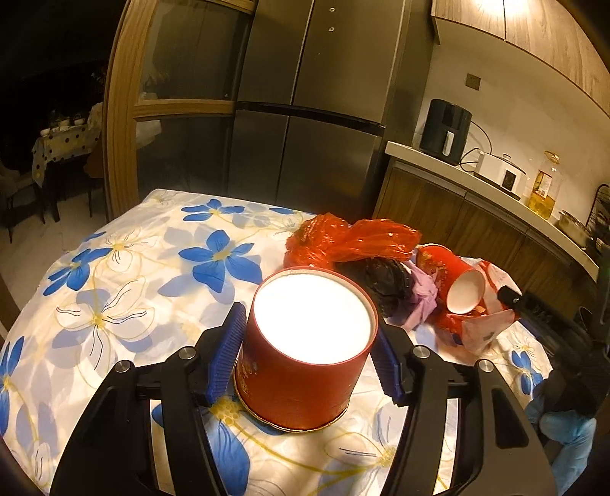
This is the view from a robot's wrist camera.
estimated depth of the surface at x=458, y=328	18.9 cm
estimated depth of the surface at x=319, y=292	9.8 cm
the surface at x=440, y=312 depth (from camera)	21.9 cm
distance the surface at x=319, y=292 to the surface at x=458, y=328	18.6 cm
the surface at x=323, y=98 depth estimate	71.2 cm
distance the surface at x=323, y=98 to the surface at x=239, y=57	58.5 cm
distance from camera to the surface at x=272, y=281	9.8 cm
